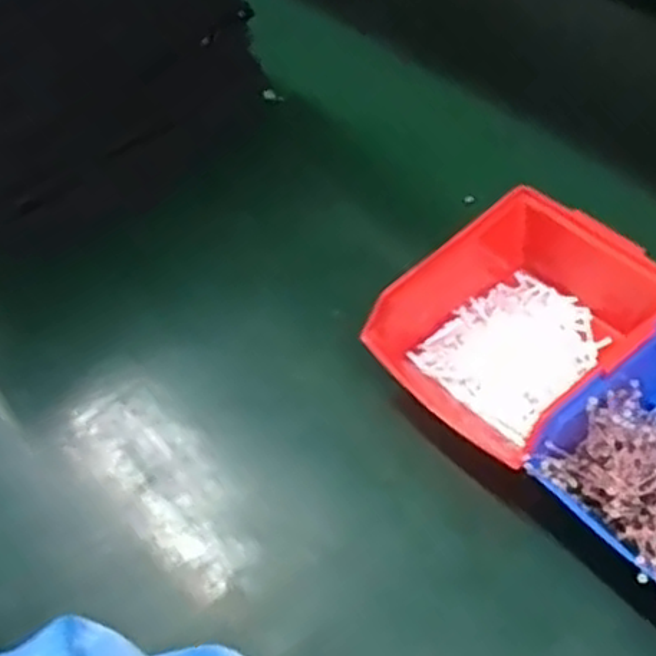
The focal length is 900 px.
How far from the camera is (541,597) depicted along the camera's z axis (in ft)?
1.509

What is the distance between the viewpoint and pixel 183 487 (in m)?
0.503

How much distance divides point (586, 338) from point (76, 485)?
0.987ft

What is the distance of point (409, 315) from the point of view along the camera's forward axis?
0.502 metres

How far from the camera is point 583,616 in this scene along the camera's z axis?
17.74 inches

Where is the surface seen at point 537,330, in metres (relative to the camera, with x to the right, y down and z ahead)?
(0.122, 0.002, 0.517)

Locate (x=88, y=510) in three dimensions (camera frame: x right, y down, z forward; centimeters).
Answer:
(-12.9, 9.8, 49.4)

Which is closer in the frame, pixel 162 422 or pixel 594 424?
pixel 594 424

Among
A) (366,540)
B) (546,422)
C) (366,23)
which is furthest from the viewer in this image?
(366,23)

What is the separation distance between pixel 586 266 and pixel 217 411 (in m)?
0.245

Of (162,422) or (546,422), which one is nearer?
(546,422)

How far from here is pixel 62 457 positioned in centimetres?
51.9

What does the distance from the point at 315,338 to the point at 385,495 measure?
0.110 m

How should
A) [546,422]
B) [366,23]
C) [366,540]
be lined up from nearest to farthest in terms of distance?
[546,422]
[366,540]
[366,23]

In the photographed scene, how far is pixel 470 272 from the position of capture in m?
0.524

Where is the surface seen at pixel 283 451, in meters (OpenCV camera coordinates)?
(-0.025, 0.070, 0.516)

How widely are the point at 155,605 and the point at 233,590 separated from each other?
3.9cm

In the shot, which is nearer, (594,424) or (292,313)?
(594,424)

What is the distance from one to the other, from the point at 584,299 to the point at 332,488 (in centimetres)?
19.1

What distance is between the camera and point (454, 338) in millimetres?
526

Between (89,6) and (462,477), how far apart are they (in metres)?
0.365

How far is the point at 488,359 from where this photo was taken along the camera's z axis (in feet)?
1.672

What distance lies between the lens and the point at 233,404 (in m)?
0.535
